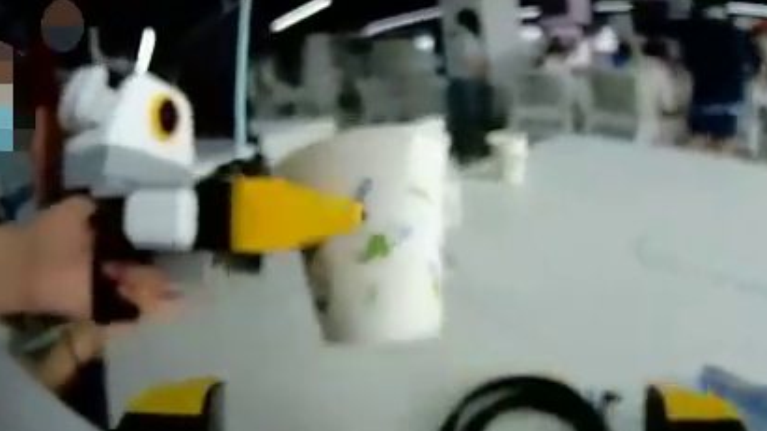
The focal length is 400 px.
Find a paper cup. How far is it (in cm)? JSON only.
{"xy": [374, 275], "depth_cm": 14.7}
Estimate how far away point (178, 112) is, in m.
0.192
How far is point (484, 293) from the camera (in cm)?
40.7
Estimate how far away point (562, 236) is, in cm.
50.9
